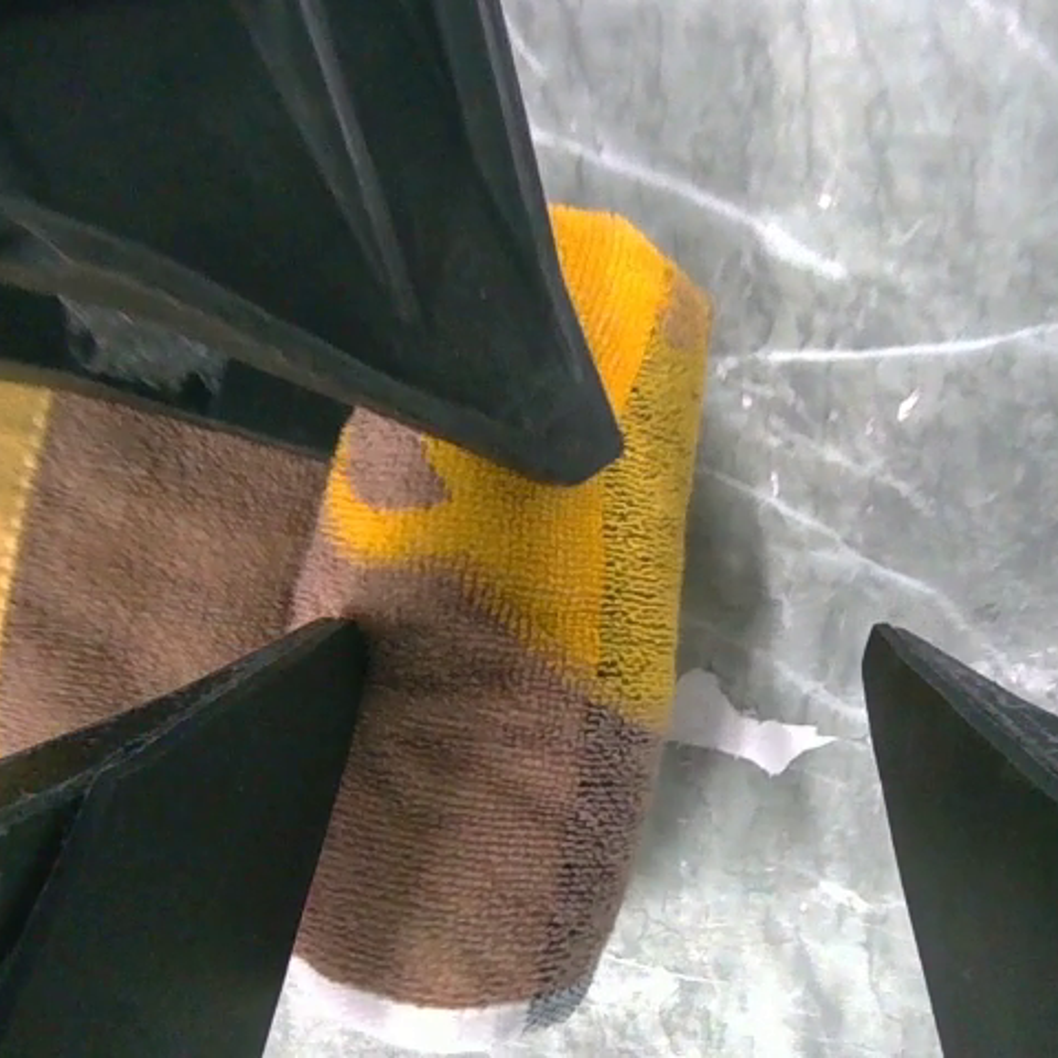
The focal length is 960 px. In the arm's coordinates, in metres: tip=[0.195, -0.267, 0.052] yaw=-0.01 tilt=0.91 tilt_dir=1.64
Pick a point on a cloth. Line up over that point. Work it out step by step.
Cloth: pixel (133, 541)
Where the gripper would land: (608, 646)
Error right in the picture ≈ -0.085 m
Error up in the picture ≈ 0.016 m
Picture right, in the arm's axes = (cos(yaw), sin(yaw)) = (cos(-0.01), sin(-0.01)) = (1.000, -0.010)
Picture up, in the arm's axes = (-sin(yaw), cos(yaw)) = (0.010, 1.000)
Move = error right · picture right + error up · picture up = -0.085 · (1.000, -0.010) + 0.016 · (0.010, 1.000) = (-0.085, 0.017) m
New position = tip + move = (0.195, -0.267) + (-0.085, 0.017) = (0.110, -0.250) m
Length of the move = √((-0.085)² + 0.017²) = 0.087 m
Already lined up (within 0.02 m)? 0.087 ≥ 0.02, so no
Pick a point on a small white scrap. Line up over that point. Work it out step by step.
Small white scrap: pixel (710, 726)
Where the gripper would land: (608, 646)
Error right in the picture ≈ 0.014 m
Error up in the picture ≈ -0.021 m
Picture right, in the arm's axes = (cos(yaw), sin(yaw)) = (cos(-0.01), sin(-0.01)) = (1.000, -0.010)
Picture up, in the arm's axes = (-sin(yaw), cos(yaw)) = (0.010, 1.000)
Move = error right · picture right + error up · picture up = 0.014 · (1.000, -0.010) + (-0.021) · (0.010, 1.000) = (0.014, -0.021) m
New position = tip + move = (0.195, -0.267) + (0.014, -0.021) = (0.209, -0.288) m
Length of the move = √(0.014² + (-0.021)²) = 0.025 m
Already lined up (within 0.02 m)? 0.025 ≥ 0.02, so no
